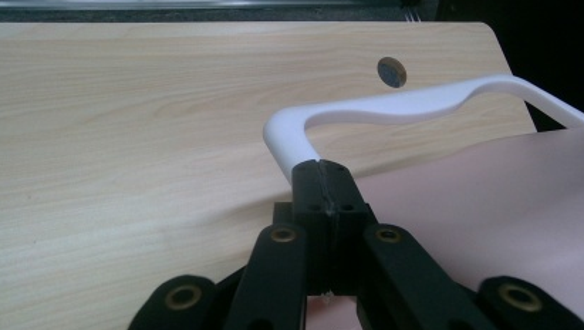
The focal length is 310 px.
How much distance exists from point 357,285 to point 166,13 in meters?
1.21

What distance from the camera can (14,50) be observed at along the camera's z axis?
0.967 ft

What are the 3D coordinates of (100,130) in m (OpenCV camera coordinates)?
(-0.190, -0.034, 0.301)

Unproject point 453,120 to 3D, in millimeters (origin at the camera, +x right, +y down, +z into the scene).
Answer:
(241, -67, 460)

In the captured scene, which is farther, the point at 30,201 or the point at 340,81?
the point at 340,81

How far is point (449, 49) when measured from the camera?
49.6 cm

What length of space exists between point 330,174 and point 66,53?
0.34 m

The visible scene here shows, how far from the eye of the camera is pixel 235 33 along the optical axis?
37.9 cm

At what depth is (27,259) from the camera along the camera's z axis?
25.7cm

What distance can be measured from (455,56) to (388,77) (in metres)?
0.14

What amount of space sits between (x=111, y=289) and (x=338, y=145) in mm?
281

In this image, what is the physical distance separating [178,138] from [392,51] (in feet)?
1.08

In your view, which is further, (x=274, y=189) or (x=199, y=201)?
(x=274, y=189)

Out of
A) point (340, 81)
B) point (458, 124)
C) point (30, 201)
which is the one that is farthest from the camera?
point (458, 124)

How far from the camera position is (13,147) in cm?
27.4

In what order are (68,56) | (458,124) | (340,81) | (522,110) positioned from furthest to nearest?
(522,110), (458,124), (340,81), (68,56)

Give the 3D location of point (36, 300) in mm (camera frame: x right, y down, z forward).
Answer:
(-213, 113, 251)

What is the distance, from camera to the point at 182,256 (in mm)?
296

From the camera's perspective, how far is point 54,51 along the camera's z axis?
0.31m

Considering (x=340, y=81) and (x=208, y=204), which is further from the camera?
(x=340, y=81)

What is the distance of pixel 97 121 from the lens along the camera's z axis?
0.992ft

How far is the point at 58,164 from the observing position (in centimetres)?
28.2

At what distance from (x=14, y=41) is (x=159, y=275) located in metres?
0.27
